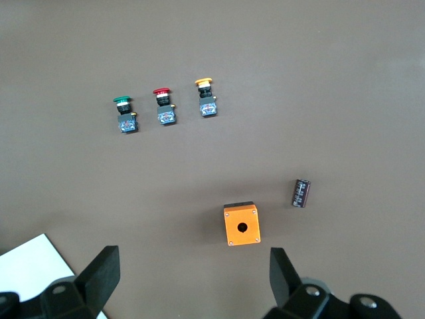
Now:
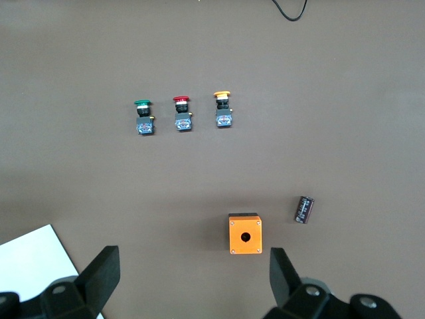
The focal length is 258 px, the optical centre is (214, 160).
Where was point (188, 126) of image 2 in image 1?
[172, 119]
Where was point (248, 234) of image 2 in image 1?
[245, 224]
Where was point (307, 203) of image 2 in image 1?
[303, 186]
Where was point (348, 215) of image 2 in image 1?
[347, 194]
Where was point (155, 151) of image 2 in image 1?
[142, 148]
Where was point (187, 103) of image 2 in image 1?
[168, 95]
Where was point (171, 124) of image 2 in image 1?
[155, 119]
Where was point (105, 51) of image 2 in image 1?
[77, 49]
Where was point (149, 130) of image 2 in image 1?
[132, 127]
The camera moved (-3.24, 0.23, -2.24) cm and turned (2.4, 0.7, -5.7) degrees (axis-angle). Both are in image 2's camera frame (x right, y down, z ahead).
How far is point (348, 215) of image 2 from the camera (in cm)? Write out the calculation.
Match in image 1: (347, 194)
Lens distortion: small
Corrected for the turn = (347, 194) rotated by (-2.4, -0.7, 5.7) degrees = (339, 218)
Shift in x = 339 − 348 = -9 px, too small to triangulate
Estimated depth ≈ 63.1 cm
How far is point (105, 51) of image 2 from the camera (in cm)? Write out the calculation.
Match in image 1: (77, 49)
Lens distortion: small
Corrected for the turn = (77, 49) rotated by (-2.4, -0.7, 5.7) degrees = (87, 48)
Shift in x = 87 − 105 = -18 px
Pixels from centre = 87 − 214 = -127 px
Depth = (focal length × move right − pixels from centre × move ahead) ÷ shift = (258 × (-3.24) − (-127) × (-2.24)) ÷ (-18) = (-835.92 − 284.48) ÷ (-18) = -1120.4 ÷ (-18) = 62.2 cm
